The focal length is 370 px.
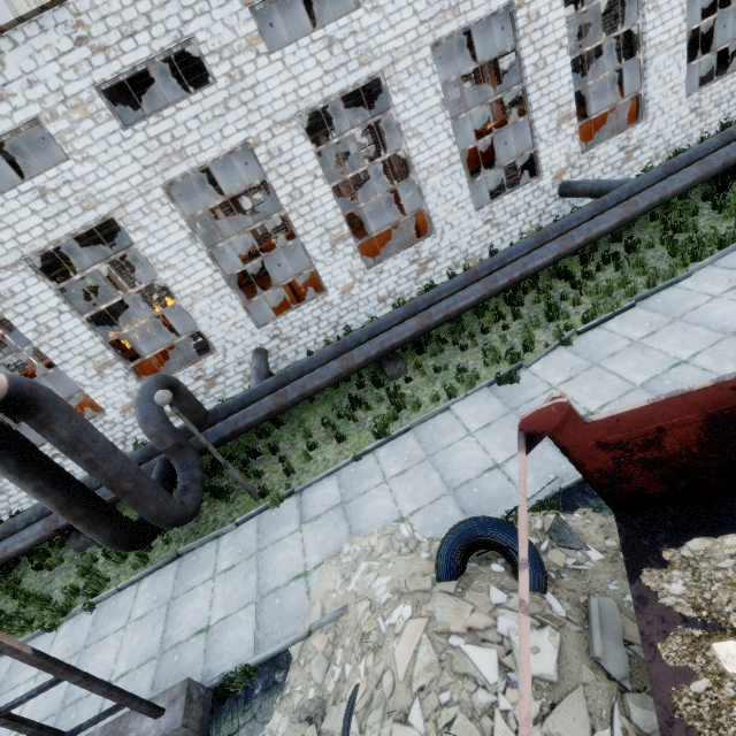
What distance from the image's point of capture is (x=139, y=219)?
35.9ft

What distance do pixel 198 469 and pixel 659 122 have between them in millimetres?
19652

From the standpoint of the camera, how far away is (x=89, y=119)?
9742 millimetres

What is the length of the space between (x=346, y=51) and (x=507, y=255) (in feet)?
24.5

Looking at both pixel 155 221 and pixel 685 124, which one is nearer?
pixel 155 221

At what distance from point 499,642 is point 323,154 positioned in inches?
1200

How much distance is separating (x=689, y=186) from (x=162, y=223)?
15.1 meters

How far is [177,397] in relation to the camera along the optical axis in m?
10.0

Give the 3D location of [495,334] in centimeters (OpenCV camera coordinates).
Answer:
(349, -93, 1011)

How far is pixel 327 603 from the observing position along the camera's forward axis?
600 cm

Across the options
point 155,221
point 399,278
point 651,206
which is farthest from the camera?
point 399,278

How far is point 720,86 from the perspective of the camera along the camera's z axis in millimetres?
13859

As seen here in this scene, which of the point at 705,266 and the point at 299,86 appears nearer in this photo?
the point at 705,266

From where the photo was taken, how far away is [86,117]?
972cm

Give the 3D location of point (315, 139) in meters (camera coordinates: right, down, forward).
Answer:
(-3.83, -16.70, 26.92)

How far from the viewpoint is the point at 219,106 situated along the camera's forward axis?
10.3 meters

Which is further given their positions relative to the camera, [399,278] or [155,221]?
[399,278]

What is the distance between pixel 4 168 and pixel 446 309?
73.8 feet

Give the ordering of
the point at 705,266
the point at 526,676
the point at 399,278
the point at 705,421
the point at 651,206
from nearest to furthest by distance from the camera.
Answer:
1. the point at 526,676
2. the point at 705,421
3. the point at 705,266
4. the point at 651,206
5. the point at 399,278

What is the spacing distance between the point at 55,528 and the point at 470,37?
1393 inches

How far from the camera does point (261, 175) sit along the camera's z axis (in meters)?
27.0

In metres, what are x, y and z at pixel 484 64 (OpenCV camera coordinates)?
(8.65, -22.45, 27.27)

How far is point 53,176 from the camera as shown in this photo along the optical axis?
10047 mm
